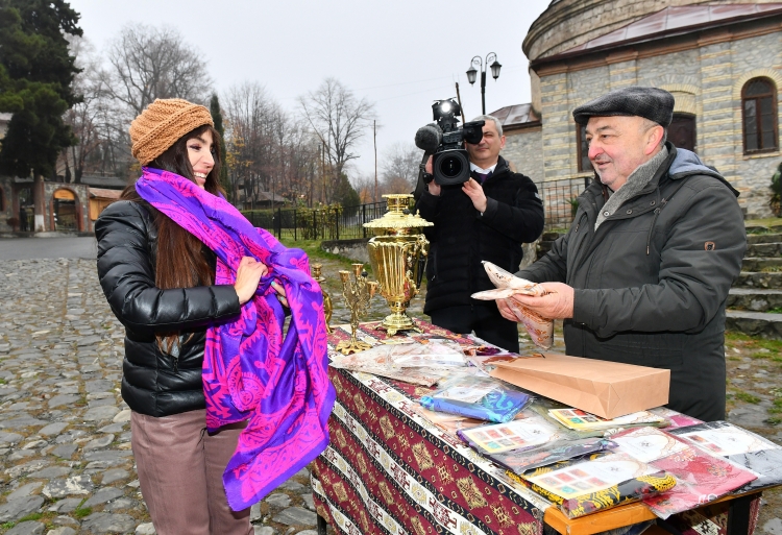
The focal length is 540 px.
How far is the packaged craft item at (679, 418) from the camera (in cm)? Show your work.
Edges: (652, 408), (696, 424)
Real size ≈ 14.3 cm
Size in the image = √((696 - 652)² + (424 - 408)²) = 47 px
Depth = focal length × real size / size in the image = 540 × 14.3 / 47 = 164.3 cm
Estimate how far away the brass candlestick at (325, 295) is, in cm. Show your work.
Edges: (314, 263), (331, 331)
Real size ≈ 37.7 cm
Size in the image = √((331 - 314)² + (331 - 263)²) = 70 px
Depth = focal length × real size / size in the image = 540 × 37.7 / 70 = 290.8 cm
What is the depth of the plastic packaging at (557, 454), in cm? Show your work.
Edges: (500, 465), (610, 442)
Real size ≈ 28.9 cm
Size in the image = √((610 - 500)² + (465 - 442)²) = 112 px
Depth = focal length × real size / size in the image = 540 × 28.9 / 112 = 139.3 cm
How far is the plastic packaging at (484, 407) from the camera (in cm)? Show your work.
Edges: (421, 397), (516, 414)
Real size ≈ 31.8 cm
Size in the image = √((516 - 421)² + (414 - 397)²) = 97 px
Depth = focal length × real size / size in the image = 540 × 31.8 / 97 = 177.0 cm
